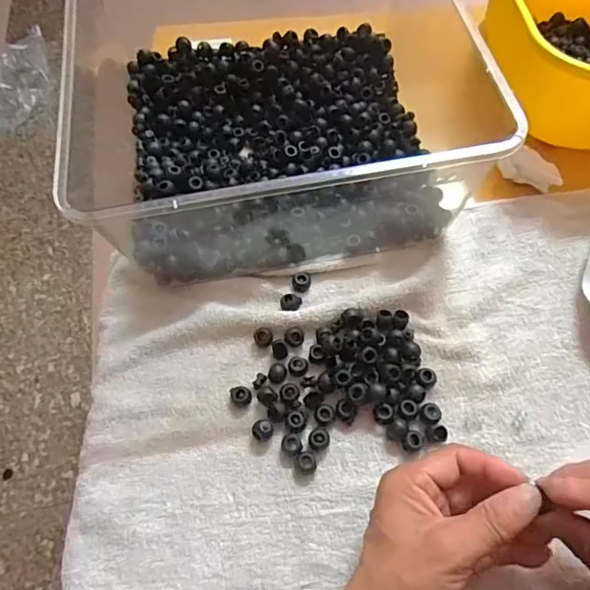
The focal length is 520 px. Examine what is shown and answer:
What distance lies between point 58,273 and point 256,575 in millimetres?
877

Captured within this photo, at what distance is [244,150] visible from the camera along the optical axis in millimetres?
512

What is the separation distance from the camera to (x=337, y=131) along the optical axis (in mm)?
492

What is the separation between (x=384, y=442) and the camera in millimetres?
380

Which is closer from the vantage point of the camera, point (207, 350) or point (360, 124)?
point (207, 350)

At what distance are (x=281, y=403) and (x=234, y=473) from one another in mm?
59

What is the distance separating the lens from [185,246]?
40.9cm

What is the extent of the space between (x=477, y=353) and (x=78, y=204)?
1015mm

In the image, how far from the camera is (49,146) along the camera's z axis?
1.29 meters

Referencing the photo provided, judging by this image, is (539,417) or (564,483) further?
(539,417)

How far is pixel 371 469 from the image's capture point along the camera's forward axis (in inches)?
14.63

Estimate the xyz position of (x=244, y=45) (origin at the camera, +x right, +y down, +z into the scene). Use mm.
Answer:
(-52, -258, 534)

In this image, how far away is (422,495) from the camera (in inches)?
12.08

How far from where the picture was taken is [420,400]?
0.38 metres

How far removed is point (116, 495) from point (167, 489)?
0.04 m

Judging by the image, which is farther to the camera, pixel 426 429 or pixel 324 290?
pixel 324 290

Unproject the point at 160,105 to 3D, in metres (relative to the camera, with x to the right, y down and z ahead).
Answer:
(-0.132, -0.185, 0.506)

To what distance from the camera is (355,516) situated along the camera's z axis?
1.168 feet

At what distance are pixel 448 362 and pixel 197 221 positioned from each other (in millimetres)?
236

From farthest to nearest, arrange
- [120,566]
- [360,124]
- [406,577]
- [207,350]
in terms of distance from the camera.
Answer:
[360,124] > [207,350] > [120,566] > [406,577]

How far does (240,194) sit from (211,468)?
0.20 meters

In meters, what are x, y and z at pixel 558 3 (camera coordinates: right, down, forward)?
(0.290, -0.321, 0.566)

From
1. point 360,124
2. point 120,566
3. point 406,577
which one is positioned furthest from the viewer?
point 360,124
